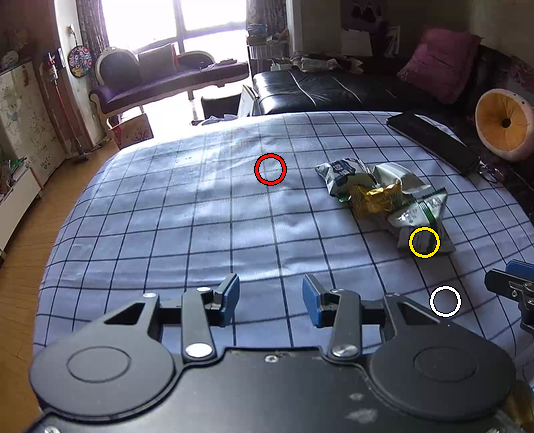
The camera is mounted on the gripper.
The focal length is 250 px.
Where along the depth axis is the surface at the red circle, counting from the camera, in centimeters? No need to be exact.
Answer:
29 centimeters
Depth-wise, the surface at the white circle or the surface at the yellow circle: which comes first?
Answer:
the surface at the white circle
